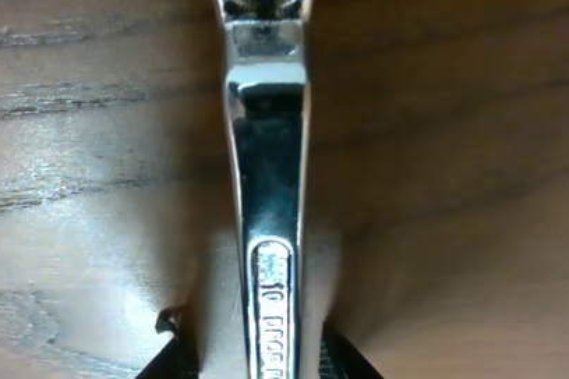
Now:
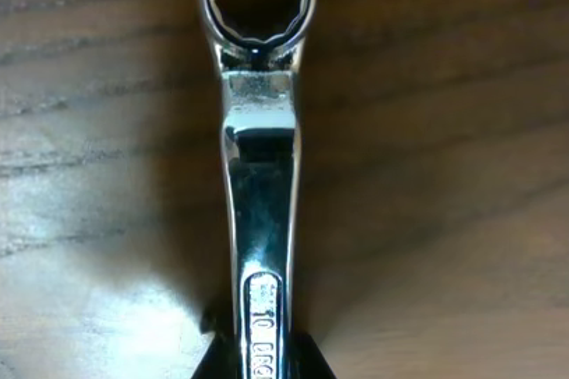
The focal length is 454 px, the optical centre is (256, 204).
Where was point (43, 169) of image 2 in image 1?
[104, 104]
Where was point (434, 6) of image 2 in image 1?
out of view
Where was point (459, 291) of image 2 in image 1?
[538, 256]
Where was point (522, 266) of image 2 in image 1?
out of view
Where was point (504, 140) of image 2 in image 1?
out of view
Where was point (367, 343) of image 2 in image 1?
[432, 309]
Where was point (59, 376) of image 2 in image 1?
[107, 331]
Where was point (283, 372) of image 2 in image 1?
moved
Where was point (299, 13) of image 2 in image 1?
moved
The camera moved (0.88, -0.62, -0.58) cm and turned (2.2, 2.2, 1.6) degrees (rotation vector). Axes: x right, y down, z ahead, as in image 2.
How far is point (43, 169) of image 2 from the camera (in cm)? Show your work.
In image 1: (104, 104)
Lens distortion: small
Without the rotation = (104, 104) rotated by (-2.2, -2.2, -1.6) degrees = (83, 125)
Shift in y = 125 - 169 = -44 px
Pixels from centre = 125 - 204 = -79 px
Depth = (focal length * move down - pixels from centre * move ahead) / shift = (454 * (-0.62) - (-79) * (-0.58)) / (-44) = (-281.48 - 45.82) / (-44) = -327.3 / (-44) = 7.4 cm
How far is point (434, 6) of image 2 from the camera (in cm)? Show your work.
In image 1: out of view, so can't triangulate
Depth by eye ~ 6.8 cm
